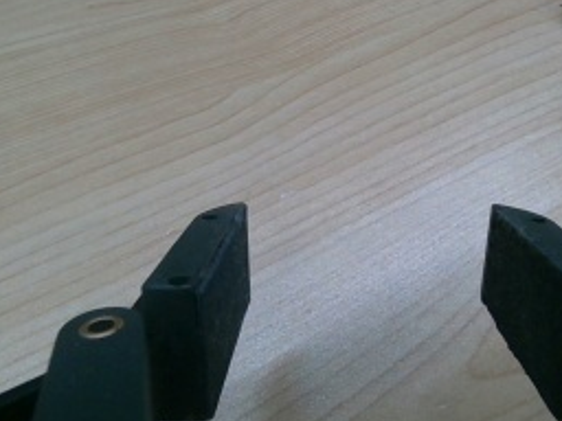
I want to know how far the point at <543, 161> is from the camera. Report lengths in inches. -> Depth: 6.0 in.
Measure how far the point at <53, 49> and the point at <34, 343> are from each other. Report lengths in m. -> Around 0.139 m, point to point.
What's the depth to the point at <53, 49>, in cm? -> The point at <53, 49> sits about 21.7 cm away.
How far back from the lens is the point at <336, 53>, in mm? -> The point at <336, 53> sits about 197 mm away.
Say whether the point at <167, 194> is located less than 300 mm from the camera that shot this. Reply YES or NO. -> YES
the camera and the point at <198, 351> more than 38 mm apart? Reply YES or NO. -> YES
